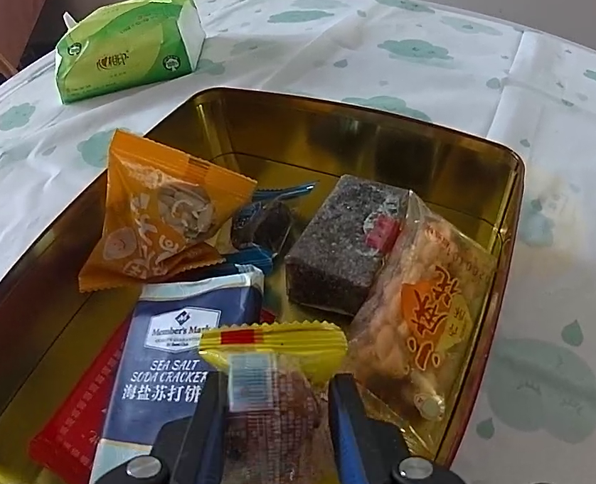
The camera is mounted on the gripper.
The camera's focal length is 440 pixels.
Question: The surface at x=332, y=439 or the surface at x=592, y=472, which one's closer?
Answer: The surface at x=332, y=439.

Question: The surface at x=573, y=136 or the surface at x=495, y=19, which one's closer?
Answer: The surface at x=573, y=136.

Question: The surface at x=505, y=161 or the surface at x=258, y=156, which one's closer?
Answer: The surface at x=505, y=161.

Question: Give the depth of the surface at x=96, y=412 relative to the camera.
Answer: 14.8 centimeters.

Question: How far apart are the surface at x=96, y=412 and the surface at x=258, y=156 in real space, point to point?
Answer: 16.8 centimeters.

